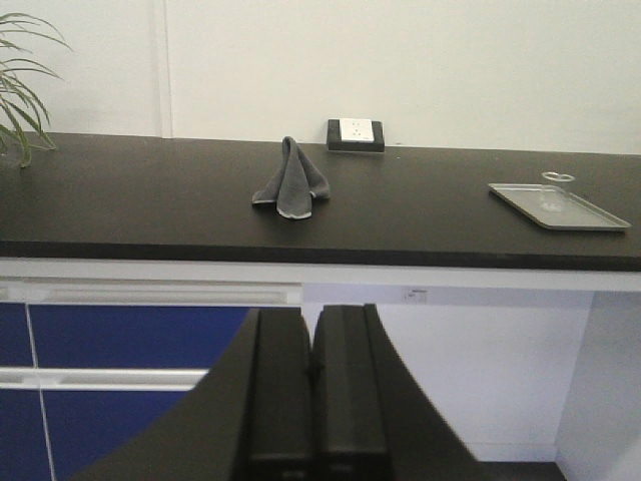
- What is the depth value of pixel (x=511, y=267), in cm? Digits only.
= 69.8
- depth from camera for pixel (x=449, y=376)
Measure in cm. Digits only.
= 120.1
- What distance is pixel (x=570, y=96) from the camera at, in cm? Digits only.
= 134.4
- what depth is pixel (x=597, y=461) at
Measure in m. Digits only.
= 1.102
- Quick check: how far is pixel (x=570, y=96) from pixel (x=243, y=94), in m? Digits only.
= 0.877
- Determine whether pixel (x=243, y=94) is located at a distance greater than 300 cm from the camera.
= nope
